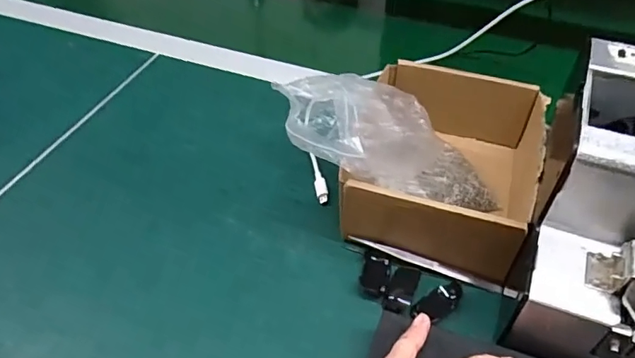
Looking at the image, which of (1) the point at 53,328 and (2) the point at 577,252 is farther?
(1) the point at 53,328

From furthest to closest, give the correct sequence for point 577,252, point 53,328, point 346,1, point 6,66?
point 346,1 > point 6,66 > point 53,328 > point 577,252

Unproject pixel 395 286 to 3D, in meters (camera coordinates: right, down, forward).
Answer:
(0.059, 0.082, 0.384)

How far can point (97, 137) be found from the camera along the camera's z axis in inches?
20.19

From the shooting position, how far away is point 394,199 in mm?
370

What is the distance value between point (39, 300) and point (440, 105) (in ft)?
1.263

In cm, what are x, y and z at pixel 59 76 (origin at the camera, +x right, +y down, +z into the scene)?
(-38.0, -15.1, 74.4)

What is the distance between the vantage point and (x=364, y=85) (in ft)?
1.353

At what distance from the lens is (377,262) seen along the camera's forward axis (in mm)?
395

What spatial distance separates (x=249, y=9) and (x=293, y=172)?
87.8 centimetres

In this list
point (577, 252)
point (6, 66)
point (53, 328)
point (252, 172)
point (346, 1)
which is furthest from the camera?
point (346, 1)

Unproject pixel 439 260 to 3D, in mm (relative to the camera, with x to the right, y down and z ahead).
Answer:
(95, 64, 394)

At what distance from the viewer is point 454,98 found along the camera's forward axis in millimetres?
482

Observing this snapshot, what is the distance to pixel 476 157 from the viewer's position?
0.475 meters

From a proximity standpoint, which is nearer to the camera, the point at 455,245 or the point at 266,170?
the point at 455,245

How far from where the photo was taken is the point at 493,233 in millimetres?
377

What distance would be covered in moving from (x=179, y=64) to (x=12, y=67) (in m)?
0.251

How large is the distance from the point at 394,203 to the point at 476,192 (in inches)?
3.76

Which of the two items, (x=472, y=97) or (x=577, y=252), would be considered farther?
(x=472, y=97)

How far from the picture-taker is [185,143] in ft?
1.662

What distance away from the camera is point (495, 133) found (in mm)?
489

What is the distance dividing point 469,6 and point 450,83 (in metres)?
0.409

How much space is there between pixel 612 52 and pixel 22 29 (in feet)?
2.250
